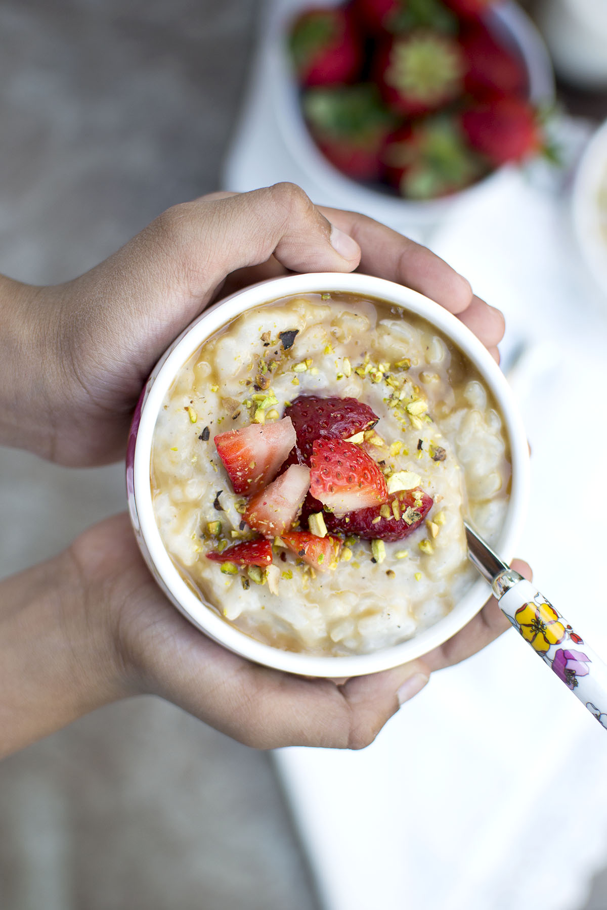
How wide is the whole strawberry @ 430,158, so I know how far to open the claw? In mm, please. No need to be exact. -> ~35 mm.
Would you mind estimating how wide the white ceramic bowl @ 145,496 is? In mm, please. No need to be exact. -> ~118 mm.
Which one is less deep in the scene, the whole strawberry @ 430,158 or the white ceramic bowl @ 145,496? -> The white ceramic bowl.
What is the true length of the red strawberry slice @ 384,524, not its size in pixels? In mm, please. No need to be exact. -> ~31 mm.
